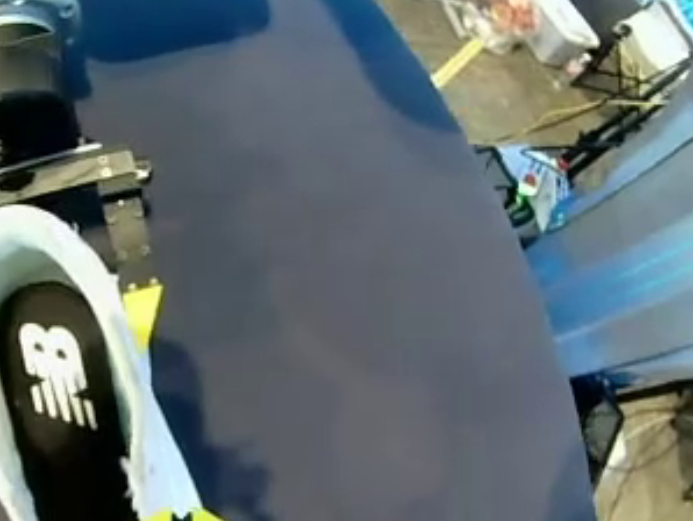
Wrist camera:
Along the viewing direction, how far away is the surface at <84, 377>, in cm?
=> Around 20.8 centimetres.
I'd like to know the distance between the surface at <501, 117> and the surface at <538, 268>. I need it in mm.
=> I'd say 1110 millimetres.
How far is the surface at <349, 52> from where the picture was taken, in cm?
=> The depth is 41.7 centimetres.
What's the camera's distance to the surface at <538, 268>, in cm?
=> The depth is 77.2 centimetres.
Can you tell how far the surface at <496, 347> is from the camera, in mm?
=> Around 357 millimetres.
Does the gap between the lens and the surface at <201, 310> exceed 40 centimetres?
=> No
